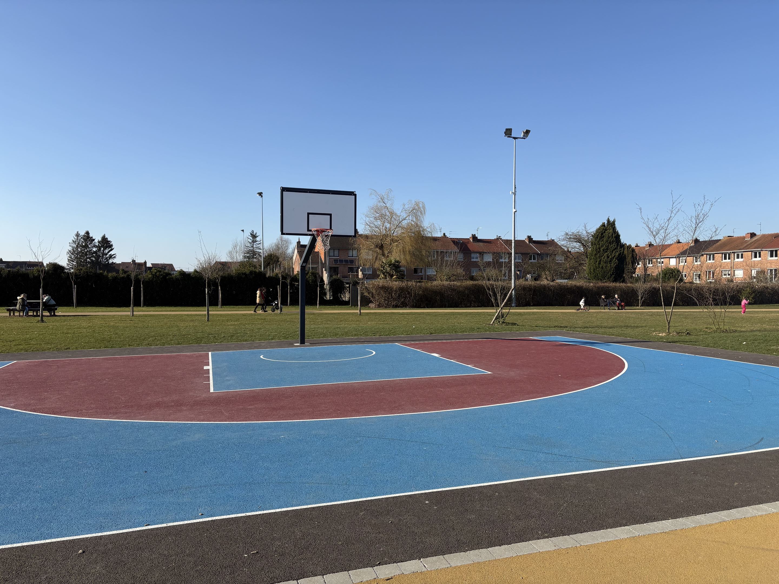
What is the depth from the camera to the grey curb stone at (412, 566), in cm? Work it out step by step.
Edge pixels: (396, 564), (428, 569)
Real size parallel to the image plane: about 21.6 cm
Size in the image = sqrt((428 - 396)^2 + (569 - 564)^2) = 32 px
Focal length: about 540 px
Distance = focal length * real size / size in the image = 540 * 21.6 / 32 = 364.5 cm
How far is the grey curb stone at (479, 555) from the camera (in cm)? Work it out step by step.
Edge pixels: (461, 554), (498, 549)
Real size parallel to the image plane: about 25.9 cm
Size in the image = sqrt((498 - 461)^2 + (554 - 549)^2) = 37 px
Distance = focal length * real size / size in the image = 540 * 25.9 / 37 = 378.0 cm
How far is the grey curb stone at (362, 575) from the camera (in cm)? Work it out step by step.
Edge pixels: (351, 578), (374, 571)
Real size parallel to the image plane: about 15.9 cm
Size in the image = sqrt((374 - 351)^2 + (578 - 571)^2) = 24 px
Distance = focal length * real size / size in the image = 540 * 15.9 / 24 = 357.8 cm
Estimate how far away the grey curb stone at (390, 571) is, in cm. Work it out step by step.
Edge pixels: (376, 573), (400, 568)
Real size parallel to the image plane: about 16.2 cm
Size in the image = sqrt((400 - 376)^2 + (573 - 568)^2) = 25 px
Distance = focal length * real size / size in the image = 540 * 16.2 / 25 = 349.9 cm
